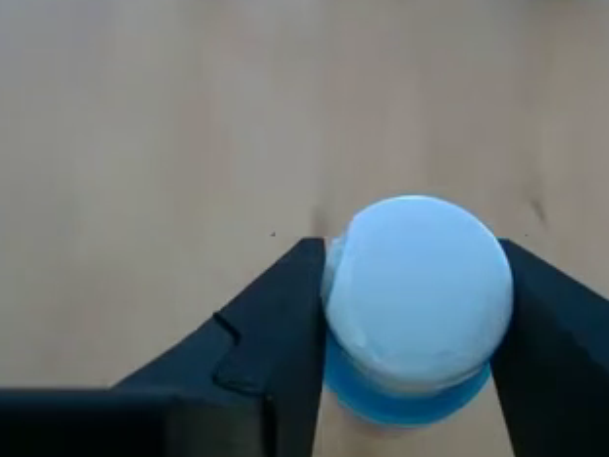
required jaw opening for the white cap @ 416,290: 26 mm
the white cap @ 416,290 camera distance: 87 mm
